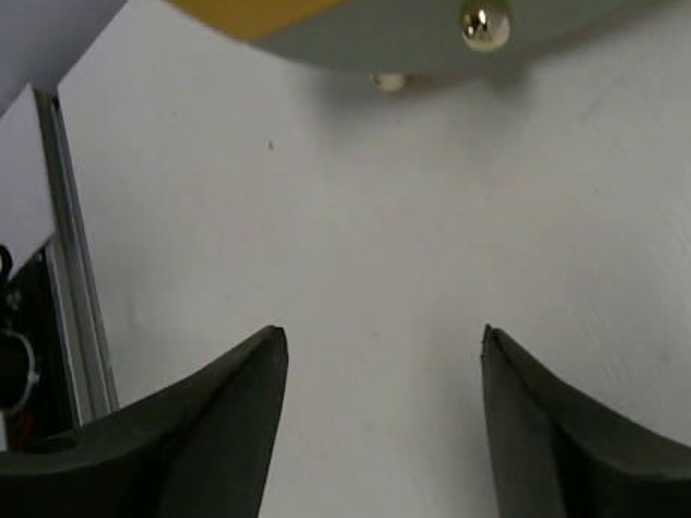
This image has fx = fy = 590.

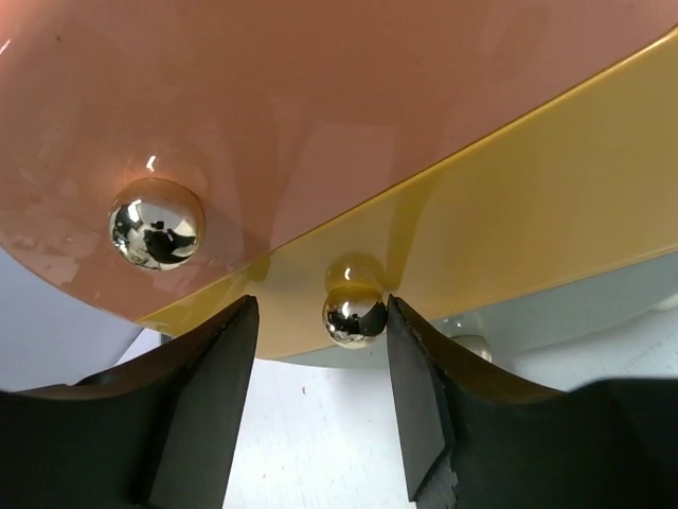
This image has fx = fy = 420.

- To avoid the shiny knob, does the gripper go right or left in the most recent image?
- Right.
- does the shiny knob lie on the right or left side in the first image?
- Right.
